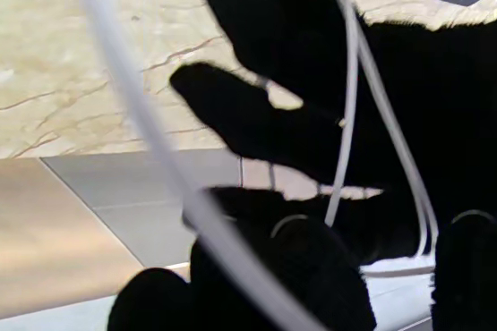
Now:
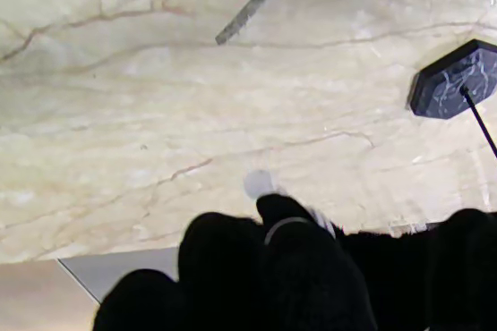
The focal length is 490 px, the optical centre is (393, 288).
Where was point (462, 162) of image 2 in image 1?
hidden
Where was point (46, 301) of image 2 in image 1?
[33, 205]
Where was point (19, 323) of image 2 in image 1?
[6, 227]
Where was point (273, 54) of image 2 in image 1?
out of view
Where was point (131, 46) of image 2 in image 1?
out of view
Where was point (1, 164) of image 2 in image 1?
out of view
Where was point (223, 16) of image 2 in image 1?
out of view
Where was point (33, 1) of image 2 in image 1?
out of view
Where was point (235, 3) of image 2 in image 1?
out of view
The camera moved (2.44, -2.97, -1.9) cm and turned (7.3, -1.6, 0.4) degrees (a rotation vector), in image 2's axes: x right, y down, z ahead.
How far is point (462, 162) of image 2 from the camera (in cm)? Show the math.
In image 1: hidden, so can't triangulate
Estimated depth: about 65.1 cm
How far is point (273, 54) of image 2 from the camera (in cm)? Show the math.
In image 1: out of view, so can't triangulate
Estimated depth: about 33.3 cm
